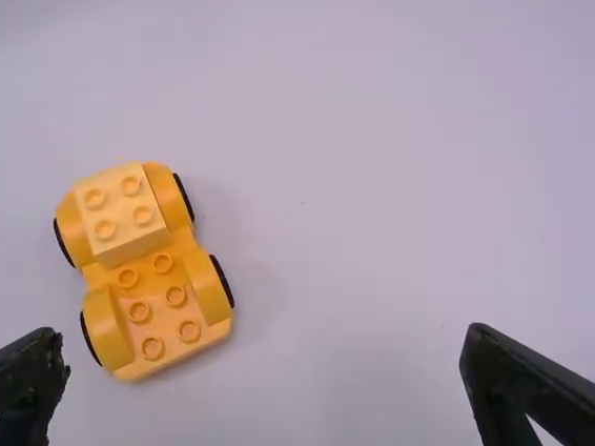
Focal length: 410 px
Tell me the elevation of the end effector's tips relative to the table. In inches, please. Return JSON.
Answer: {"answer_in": 3.8}
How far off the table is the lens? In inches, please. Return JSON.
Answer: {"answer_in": 7.7}
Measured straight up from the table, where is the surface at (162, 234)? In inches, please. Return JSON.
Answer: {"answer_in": 1.3}
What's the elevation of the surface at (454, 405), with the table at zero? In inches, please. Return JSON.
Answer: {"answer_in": 0.0}
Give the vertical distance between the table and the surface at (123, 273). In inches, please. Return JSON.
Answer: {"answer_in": 0.9}
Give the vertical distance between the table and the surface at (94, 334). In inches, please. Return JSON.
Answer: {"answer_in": 1.2}
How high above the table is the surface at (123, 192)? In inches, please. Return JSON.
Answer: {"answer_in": 1.6}
